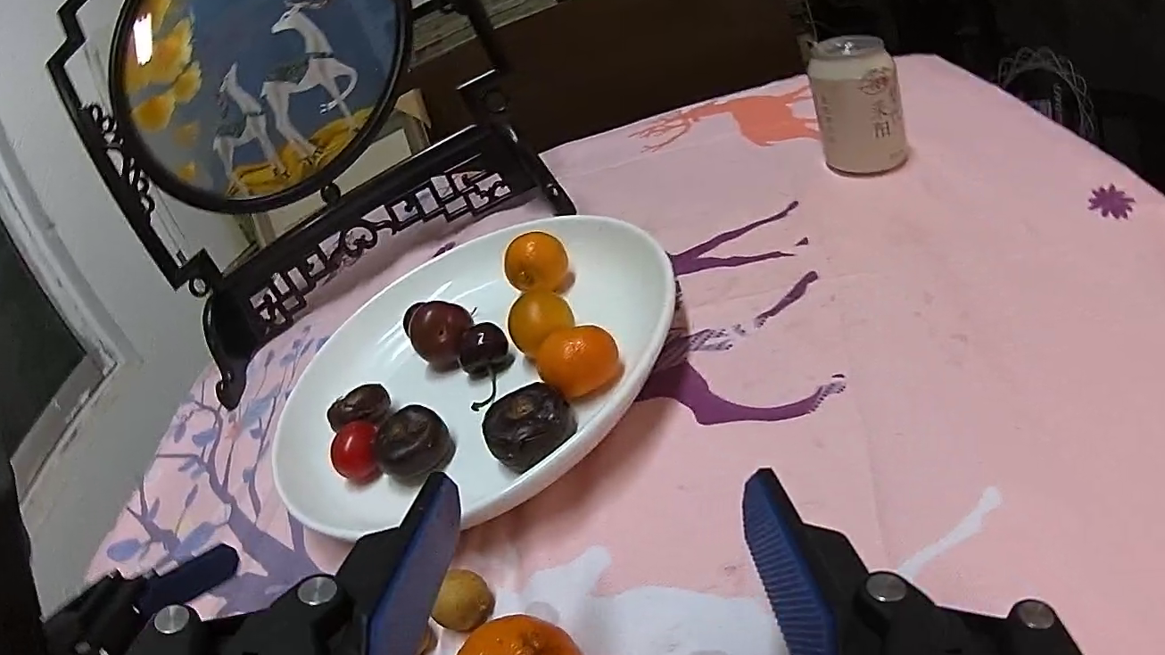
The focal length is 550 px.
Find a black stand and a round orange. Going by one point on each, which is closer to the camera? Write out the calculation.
Black stand: pixel (476, 170), depth: about 49.4 cm
Round orange: pixel (535, 259), depth: about 33.2 cm
Comparison: 33.2 < 49.4
Closer to the camera: round orange
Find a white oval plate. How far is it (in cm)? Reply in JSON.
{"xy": [624, 287], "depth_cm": 31.4}
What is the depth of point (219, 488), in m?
0.34
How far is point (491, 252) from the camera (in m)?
0.39
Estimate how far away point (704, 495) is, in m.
0.21
